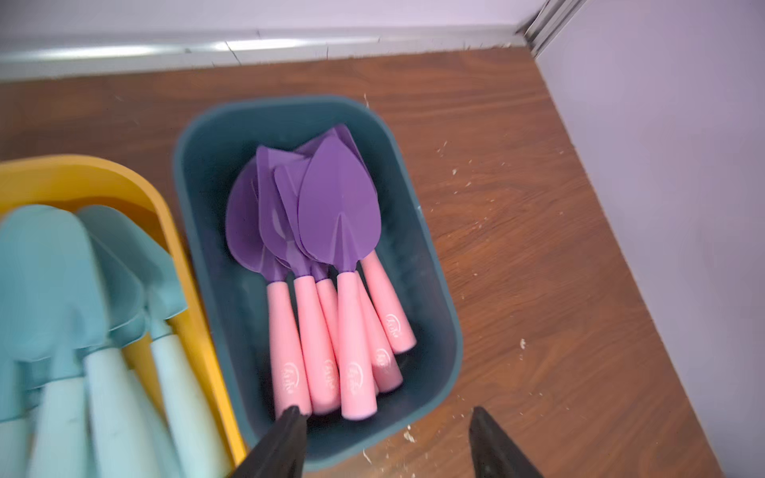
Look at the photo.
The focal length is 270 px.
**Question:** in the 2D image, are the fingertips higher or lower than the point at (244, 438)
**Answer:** Higher.

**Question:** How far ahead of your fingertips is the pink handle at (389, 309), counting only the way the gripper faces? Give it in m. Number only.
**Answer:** 0.137

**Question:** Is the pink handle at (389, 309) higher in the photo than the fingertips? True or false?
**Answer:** True.

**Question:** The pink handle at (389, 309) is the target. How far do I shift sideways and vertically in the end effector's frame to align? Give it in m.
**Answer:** right 0.006, down 0.062

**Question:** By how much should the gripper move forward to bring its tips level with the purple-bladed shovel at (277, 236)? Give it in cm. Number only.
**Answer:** 14.3

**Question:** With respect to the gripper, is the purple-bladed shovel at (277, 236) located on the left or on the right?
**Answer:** left

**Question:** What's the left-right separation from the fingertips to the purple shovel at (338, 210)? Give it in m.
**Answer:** left 0.039

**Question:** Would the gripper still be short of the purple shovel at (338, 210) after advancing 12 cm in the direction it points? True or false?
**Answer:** True.

